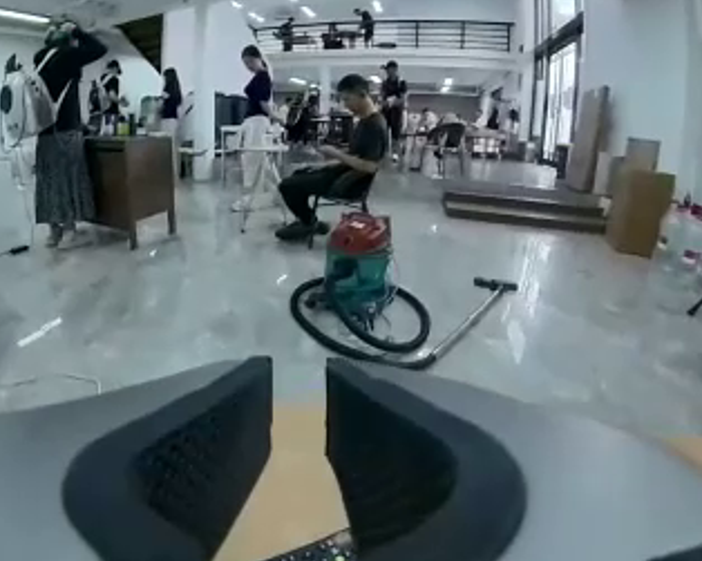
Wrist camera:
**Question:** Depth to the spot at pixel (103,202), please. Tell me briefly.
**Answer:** 6.2 feet or so.

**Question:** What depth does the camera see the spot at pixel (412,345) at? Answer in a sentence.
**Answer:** Its depth is about 4.7 feet.

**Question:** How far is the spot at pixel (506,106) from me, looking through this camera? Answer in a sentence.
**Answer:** That's 16.3 feet.

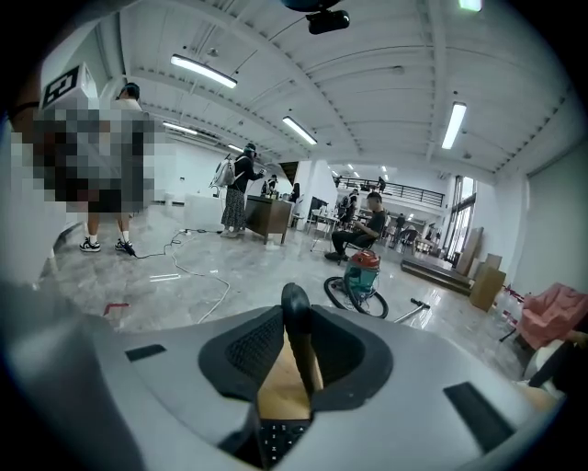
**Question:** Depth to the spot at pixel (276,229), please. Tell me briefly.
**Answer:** 7.6 feet or so.

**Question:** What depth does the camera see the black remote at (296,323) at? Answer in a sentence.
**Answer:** Its depth is about 0.3 feet.

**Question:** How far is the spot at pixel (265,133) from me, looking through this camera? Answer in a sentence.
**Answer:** That's 12.4 feet.

